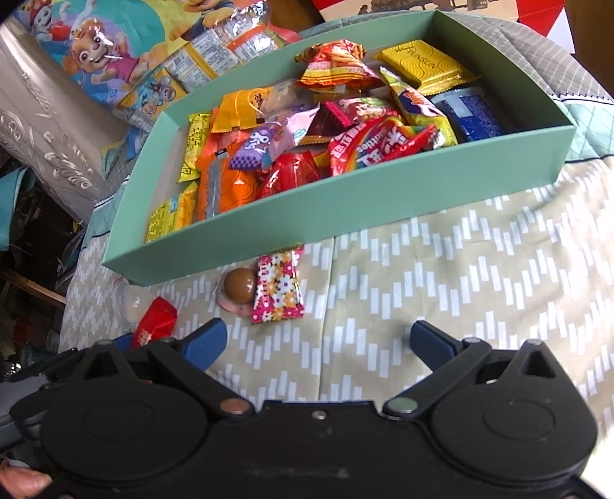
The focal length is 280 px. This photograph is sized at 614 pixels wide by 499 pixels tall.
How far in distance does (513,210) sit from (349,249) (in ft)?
0.40

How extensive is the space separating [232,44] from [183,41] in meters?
0.08

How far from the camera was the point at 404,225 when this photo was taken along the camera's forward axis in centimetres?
19.0

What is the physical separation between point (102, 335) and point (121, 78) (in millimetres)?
396

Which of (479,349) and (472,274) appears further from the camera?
(472,274)

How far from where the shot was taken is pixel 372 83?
239 millimetres

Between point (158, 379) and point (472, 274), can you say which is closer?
point (158, 379)

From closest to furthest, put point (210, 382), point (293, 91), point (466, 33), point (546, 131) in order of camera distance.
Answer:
point (210, 382), point (546, 131), point (466, 33), point (293, 91)

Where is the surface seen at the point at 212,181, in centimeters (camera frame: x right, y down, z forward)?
(-9.3, -6.4, 23.6)

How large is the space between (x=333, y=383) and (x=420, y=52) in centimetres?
31.9

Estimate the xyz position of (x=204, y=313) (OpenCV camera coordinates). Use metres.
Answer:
(-0.091, 0.048, 0.213)

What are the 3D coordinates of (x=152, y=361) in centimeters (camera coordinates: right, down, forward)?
(-5.2, 3.4, 7.4)

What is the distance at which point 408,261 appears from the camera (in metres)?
0.18

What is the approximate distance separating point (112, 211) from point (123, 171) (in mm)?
133

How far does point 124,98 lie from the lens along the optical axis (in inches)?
13.40

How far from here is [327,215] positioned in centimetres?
17.7

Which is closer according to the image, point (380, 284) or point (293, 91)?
point (380, 284)

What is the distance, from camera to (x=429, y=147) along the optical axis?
171mm

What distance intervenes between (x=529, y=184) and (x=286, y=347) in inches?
8.03

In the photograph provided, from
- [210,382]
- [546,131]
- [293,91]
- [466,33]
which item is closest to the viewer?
[210,382]

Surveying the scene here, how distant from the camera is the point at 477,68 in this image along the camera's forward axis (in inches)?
8.02

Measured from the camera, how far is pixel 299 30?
38.0cm

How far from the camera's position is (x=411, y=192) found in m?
0.16
